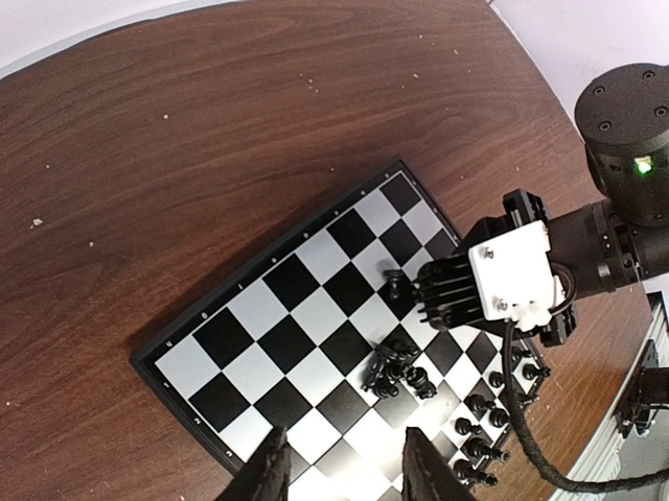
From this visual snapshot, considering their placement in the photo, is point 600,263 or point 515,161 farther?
point 515,161

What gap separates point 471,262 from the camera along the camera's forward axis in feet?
0.52

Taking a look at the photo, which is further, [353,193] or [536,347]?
[536,347]

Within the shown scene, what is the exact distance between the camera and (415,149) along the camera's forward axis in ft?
1.13

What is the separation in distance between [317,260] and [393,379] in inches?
4.23

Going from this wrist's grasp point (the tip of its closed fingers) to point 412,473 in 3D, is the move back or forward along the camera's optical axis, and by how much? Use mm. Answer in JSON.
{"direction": "back", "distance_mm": 17}

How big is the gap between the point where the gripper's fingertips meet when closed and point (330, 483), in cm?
17.6

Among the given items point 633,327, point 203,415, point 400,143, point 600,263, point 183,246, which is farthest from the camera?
point 633,327

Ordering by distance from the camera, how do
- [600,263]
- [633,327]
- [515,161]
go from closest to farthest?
[600,263] → [515,161] → [633,327]

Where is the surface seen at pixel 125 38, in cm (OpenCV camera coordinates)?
(-21.6, -22.0, 25.4)

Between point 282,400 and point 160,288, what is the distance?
11.8cm

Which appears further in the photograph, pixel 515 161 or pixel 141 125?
pixel 515 161

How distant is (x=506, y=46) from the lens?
48.4 centimetres

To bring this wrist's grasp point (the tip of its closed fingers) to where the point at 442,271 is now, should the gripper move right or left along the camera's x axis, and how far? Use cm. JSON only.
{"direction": "right", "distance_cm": 4.6}

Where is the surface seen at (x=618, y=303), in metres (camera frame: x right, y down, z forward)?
(0.441, 0.069, 0.448)

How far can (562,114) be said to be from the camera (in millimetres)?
500

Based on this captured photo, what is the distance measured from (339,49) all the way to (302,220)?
0.712ft

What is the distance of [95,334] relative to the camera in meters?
0.20

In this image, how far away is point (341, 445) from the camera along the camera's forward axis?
0.24 metres

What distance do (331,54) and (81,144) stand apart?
26.4cm

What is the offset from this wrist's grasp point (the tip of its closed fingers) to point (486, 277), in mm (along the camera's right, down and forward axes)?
(65, -45, 63)

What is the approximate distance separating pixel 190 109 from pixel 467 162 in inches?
11.46

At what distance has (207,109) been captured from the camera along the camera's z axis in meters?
0.27

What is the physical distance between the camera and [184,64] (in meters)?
0.27

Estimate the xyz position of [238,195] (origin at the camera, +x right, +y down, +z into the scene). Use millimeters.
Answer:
(-83, -51, 267)

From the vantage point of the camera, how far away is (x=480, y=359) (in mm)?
299

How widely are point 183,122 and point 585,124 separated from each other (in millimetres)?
285
